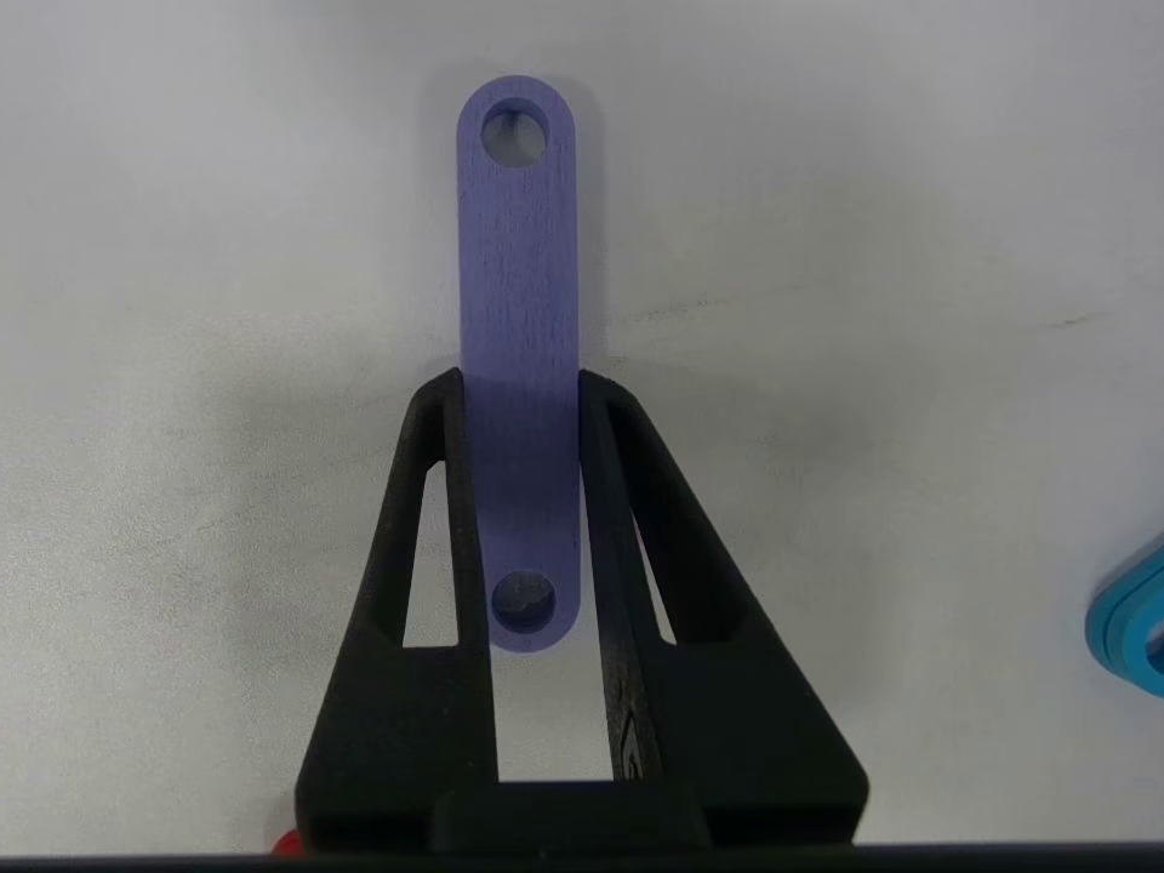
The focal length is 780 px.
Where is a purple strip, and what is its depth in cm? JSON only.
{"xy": [514, 198], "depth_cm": 11.2}
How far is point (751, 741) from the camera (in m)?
0.068
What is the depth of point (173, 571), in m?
0.132
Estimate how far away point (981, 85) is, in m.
0.123
